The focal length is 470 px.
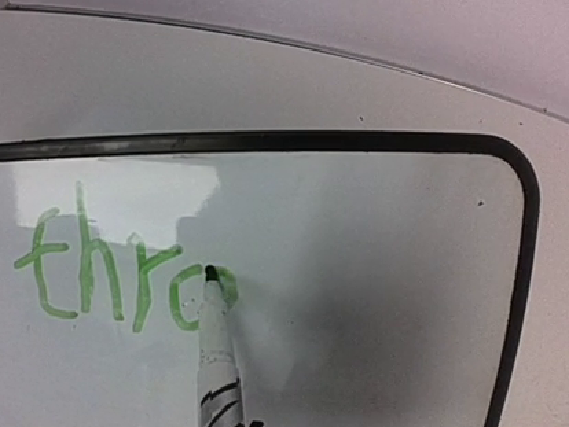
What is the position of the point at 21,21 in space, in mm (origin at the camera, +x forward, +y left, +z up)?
(610, 398, 303)

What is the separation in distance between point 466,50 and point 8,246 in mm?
504

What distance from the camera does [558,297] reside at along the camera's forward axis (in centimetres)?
31.8

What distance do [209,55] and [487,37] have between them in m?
0.313

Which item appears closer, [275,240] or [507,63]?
[275,240]

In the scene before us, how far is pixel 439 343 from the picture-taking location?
0.467 ft

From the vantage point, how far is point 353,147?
0.128 m

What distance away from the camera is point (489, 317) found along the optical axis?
0.141 meters

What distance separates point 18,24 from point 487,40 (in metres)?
0.648

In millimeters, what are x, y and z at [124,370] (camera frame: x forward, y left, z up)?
(140, 51, -51)

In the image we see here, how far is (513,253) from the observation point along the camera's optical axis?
0.449 feet

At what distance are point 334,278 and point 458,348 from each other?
49mm

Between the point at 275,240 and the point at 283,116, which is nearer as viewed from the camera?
the point at 275,240

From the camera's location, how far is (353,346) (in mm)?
141

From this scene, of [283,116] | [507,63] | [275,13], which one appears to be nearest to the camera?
[283,116]

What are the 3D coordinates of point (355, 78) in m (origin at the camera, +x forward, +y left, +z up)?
(0.481, -0.076, 0.140)

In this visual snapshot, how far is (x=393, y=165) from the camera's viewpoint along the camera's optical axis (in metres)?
0.129

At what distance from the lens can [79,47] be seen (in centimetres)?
53.7

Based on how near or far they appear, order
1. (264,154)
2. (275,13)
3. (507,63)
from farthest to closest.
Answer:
(275,13)
(507,63)
(264,154)

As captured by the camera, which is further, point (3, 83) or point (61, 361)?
point (3, 83)

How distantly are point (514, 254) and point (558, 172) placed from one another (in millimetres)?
333

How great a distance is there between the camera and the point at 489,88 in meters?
0.511

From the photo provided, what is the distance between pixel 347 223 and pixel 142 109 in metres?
0.368
